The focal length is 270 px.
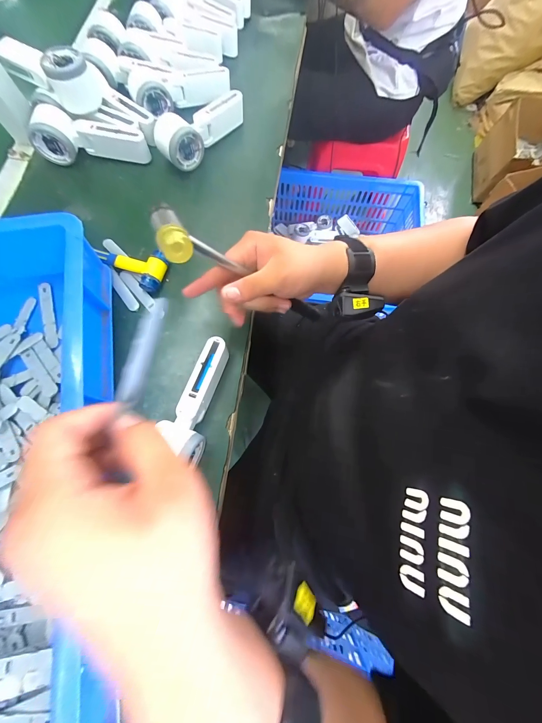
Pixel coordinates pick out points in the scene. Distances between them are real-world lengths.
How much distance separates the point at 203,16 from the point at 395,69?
0.49 m

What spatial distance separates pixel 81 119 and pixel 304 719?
2.256 feet

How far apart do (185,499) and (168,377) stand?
0.764ft

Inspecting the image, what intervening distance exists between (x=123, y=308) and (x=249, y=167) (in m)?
0.34

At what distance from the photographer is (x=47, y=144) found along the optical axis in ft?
1.35

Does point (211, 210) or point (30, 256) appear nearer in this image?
point (30, 256)

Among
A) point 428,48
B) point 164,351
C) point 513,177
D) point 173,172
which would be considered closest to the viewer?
point 164,351

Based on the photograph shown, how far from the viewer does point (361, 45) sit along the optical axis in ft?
2.29

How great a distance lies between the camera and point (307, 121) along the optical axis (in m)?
0.84

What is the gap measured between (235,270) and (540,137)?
197.0 cm

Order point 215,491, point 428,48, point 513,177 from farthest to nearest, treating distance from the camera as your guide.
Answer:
1. point 513,177
2. point 428,48
3. point 215,491

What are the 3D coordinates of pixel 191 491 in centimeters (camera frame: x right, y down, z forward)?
(-4.3, 7.0, 14.5)

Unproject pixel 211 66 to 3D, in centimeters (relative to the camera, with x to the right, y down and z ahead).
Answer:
(-10.1, -50.4, 46.3)

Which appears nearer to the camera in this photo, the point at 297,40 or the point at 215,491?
the point at 215,491

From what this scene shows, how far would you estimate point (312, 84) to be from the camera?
740 millimetres

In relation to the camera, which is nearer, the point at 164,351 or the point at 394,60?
the point at 164,351

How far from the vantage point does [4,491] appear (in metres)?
0.29

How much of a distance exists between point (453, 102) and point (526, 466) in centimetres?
231.1

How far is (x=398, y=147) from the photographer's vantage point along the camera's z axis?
871mm

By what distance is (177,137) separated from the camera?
396 millimetres

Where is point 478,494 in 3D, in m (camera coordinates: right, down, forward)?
(0.131, 0.084, 0.171)

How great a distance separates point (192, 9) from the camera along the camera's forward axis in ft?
1.64

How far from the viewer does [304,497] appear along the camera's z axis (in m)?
0.37
